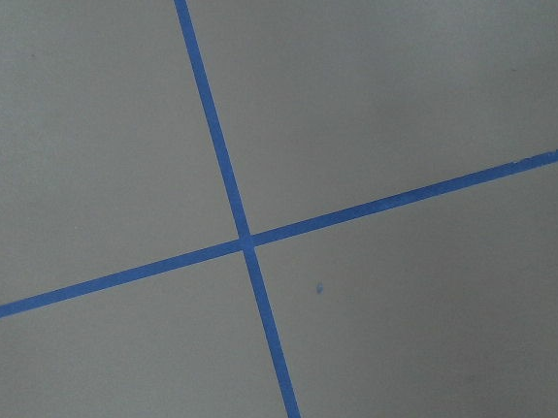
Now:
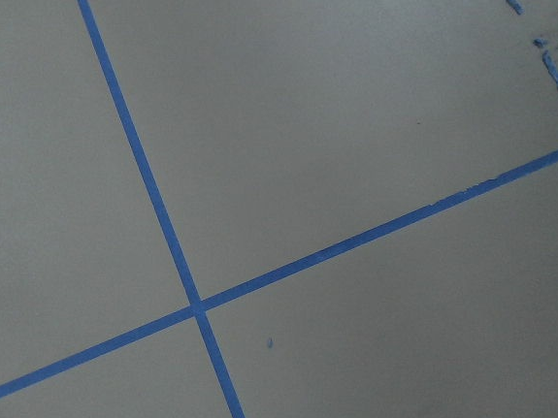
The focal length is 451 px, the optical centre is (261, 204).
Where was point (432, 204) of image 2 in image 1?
[516, 161]
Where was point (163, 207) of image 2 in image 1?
[220, 130]
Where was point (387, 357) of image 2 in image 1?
[443, 318]
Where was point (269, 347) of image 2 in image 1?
[318, 292]
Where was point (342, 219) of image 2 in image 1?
[414, 167]
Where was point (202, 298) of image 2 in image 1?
[252, 233]
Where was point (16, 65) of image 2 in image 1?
out of view
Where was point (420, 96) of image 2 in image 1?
[521, 39]
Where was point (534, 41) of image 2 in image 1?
out of view
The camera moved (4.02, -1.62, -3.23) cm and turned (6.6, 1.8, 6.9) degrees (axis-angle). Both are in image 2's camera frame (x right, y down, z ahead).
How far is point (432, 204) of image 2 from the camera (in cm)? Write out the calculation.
Same point in image 1: (516, 161)
Lens distortion: small
Without the rotation = (516, 161) rotated by (-6.6, -1.8, -6.9) degrees = (492, 185)
Parallax in x = 492 - 432 = 60 px
Pixels from centre = 492 - 261 = 231 px
Depth = (focal length * move right - pixels from centre * move ahead) / parallax = (451 * 4.02 - 231 * (-3.23)) / 60 = (1813.02 - (-746.13)) / 60 = 2559.15 / 60 = 42.7 cm
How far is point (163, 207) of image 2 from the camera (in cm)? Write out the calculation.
Same point in image 1: (220, 130)
Lens distortion: small
Without the rotation = (220, 130) rotated by (-6.6, -1.8, -6.9) degrees = (201, 189)
Parallax in x = 201 - 163 = 38 px
Pixels from centre = 201 - 261 = -60 px
Depth = (focal length * move right - pixels from centre * move ahead) / parallax = (451 * 4.02 - (-60) * (-3.23)) / 38 = (1813.02 - 193.8) / 38 = 1619.22 / 38 = 42.6 cm
